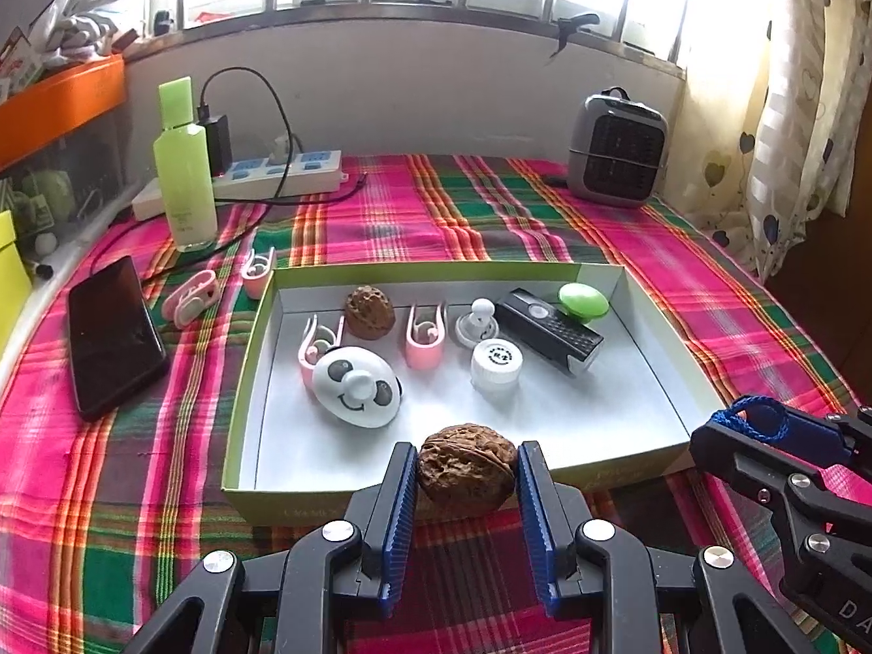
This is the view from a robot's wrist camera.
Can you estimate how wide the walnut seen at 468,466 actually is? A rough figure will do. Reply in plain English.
The real width of the walnut seen at 468,466 is roughly 3 centimetres.

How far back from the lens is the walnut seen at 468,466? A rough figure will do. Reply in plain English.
From the viewpoint of this photo, the walnut seen at 468,466 is 11 centimetres away.

